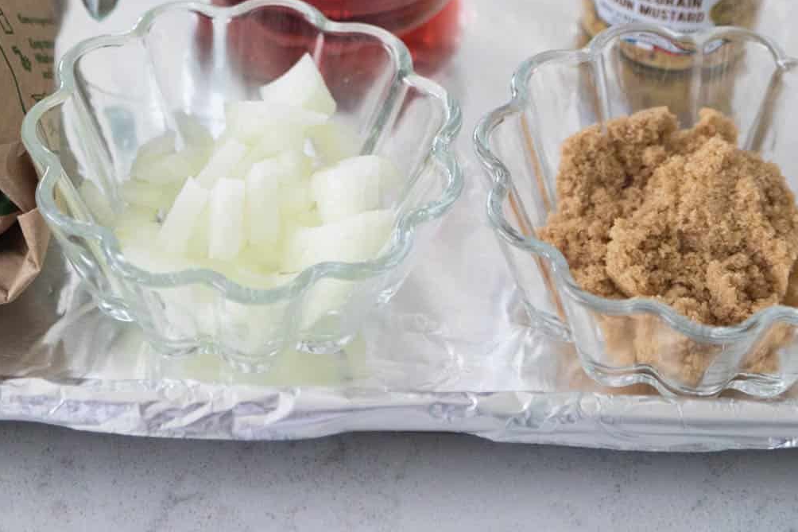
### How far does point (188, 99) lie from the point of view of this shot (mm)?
571

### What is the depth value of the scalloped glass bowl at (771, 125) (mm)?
558

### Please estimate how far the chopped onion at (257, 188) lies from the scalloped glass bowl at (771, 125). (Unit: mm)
141

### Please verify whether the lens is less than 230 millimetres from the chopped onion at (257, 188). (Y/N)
N.

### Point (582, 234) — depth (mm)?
509

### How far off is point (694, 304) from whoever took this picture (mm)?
491

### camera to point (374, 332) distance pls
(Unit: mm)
524

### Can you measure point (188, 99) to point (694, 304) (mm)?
149

